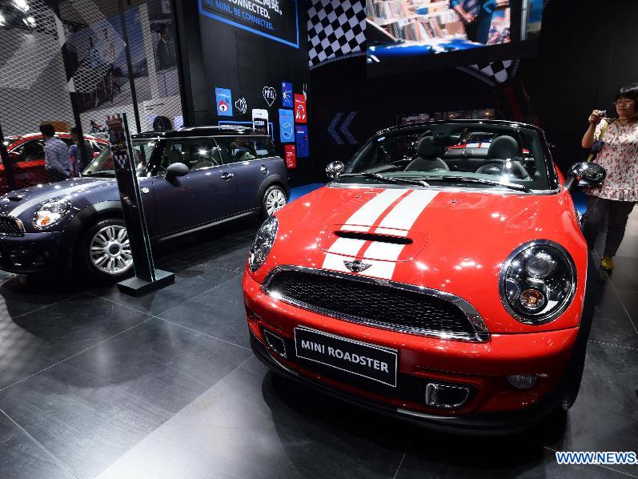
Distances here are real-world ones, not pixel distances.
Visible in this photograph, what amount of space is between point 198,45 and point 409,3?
405 cm

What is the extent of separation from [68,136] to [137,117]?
1248mm

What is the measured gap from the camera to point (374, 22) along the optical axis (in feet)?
23.9

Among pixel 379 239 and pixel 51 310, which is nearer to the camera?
pixel 379 239

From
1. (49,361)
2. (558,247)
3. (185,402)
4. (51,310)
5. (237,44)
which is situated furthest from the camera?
(237,44)

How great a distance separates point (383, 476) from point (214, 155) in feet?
11.6

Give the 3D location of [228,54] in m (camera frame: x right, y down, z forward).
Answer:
(-1.61, -3.31, 6.40)

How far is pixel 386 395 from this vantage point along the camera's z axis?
1189 mm

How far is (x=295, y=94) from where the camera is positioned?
8075 mm

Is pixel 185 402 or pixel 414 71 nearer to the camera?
pixel 185 402

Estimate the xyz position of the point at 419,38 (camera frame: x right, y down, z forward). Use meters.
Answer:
(1.97, -3.93, 7.01)

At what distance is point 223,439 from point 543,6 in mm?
7941

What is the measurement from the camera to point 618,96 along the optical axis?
8.12 feet

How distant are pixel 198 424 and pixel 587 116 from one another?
763 cm

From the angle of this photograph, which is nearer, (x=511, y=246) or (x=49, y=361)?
(x=511, y=246)

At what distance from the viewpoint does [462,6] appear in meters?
6.45

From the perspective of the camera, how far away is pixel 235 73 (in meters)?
6.59

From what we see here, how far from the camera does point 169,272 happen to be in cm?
309

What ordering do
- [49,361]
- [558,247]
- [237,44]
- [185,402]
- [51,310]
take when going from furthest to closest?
1. [237,44]
2. [51,310]
3. [49,361]
4. [185,402]
5. [558,247]

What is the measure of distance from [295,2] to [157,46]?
3.37 metres

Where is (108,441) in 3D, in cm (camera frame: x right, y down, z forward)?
(-84, 81, 144)

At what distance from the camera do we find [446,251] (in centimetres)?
118

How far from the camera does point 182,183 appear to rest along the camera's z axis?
3525 mm
